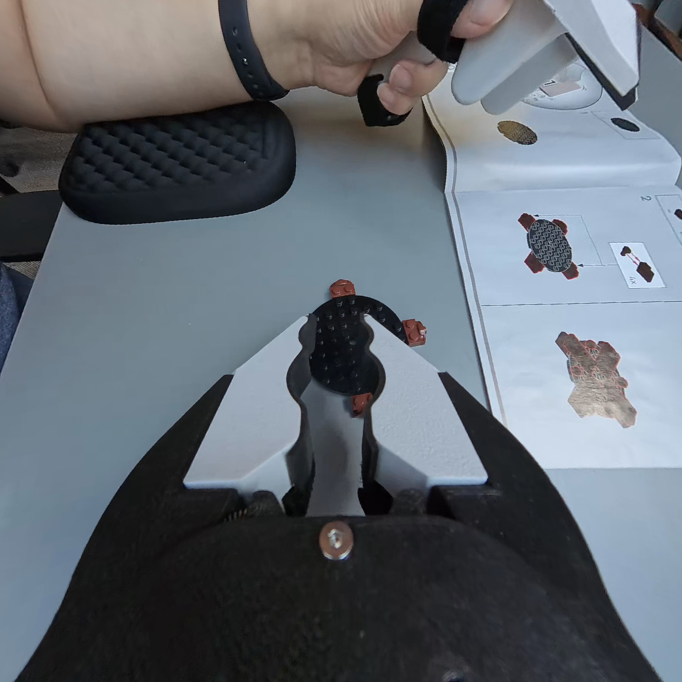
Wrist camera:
[request] What's the distance from my viewpoint to pixel 495,93? (in metres)
[reply] 0.179
[request] Out of pixel 613,600 and pixel 77,115, which one is the farther away?
[reply] pixel 77,115
[request] Measure how far pixel 652,94 and pixel 495,93 are from each other. (in metres)
[reply] 0.221
[request] Nearer to camera: pixel 560,115, or pixel 422,244?
[reply] pixel 422,244
